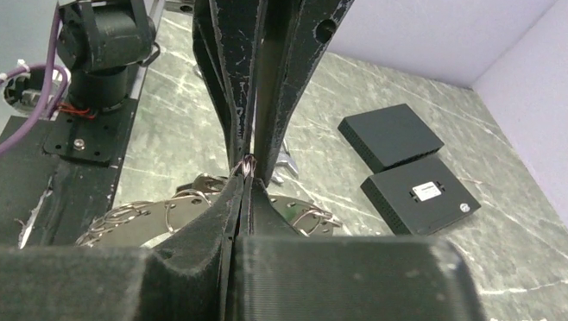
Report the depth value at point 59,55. 37.7 cm
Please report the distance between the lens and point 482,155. 70.3 cm
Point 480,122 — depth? 78.3 cm
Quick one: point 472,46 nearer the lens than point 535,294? no
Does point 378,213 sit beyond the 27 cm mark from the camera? yes
